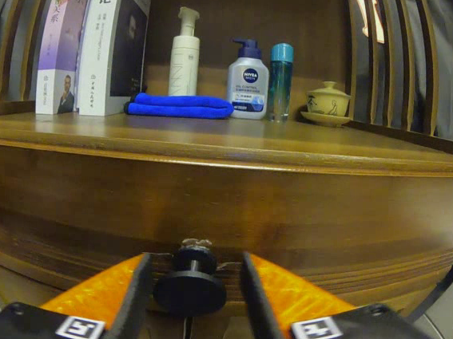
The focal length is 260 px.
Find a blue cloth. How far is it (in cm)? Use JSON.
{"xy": [180, 106], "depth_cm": 32.5}
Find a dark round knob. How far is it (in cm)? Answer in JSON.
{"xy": [189, 288], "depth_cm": 11.6}
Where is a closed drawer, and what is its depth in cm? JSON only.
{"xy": [196, 216], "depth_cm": 14.7}
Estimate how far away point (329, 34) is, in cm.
44.1
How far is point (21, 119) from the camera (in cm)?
22.6
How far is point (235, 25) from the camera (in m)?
0.450
